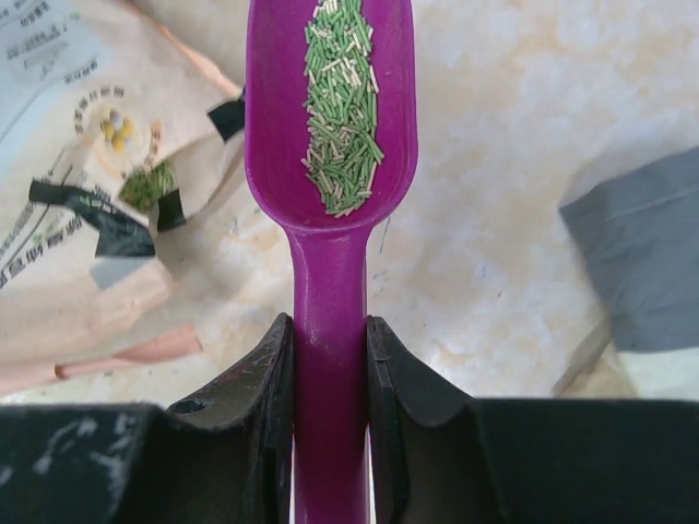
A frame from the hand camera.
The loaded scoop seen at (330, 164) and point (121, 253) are 0.157m apart.
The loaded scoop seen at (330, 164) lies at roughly 0.145m from the camera.
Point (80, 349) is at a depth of 0.212m.
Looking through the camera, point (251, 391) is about 0.083m away.
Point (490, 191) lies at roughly 0.267m from the camera.
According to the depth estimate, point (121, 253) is 0.240m from the camera.
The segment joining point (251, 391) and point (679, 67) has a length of 0.317m.
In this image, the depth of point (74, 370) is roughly 0.197m.
